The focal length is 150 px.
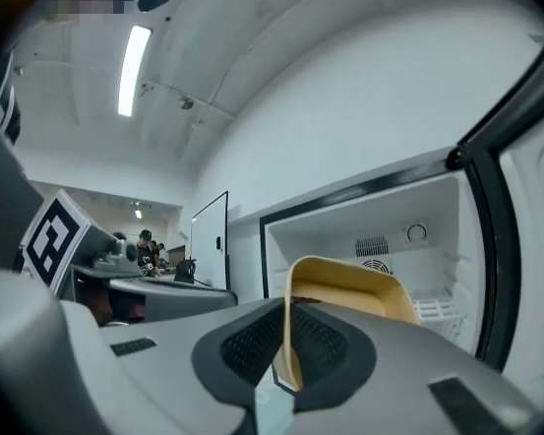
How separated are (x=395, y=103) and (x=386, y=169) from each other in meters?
0.367

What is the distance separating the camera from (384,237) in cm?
31.7

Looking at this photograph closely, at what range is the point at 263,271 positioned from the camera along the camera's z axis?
343mm

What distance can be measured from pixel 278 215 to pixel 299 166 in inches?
27.14

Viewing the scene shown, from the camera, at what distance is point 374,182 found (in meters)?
0.183

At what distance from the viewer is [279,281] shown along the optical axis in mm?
338

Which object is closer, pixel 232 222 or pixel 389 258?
pixel 389 258

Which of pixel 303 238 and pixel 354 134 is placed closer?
pixel 303 238

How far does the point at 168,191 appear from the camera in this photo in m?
2.676

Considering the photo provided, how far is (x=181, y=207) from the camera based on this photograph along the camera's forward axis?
2.862 meters

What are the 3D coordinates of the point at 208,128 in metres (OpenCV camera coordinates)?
(-1.062, -1.453, 2.176)

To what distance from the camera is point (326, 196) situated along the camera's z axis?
0.244m

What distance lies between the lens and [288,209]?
0.306 meters

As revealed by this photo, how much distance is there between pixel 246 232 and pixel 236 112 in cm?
173.9

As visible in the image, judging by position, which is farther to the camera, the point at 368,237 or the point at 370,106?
the point at 370,106

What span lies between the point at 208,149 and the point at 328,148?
102.25 inches

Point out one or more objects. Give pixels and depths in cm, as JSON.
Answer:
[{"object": "container", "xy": [350, 283], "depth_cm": 13.1}]

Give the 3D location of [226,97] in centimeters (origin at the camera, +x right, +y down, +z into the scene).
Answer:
(-62.6, -158.1, 166.4)
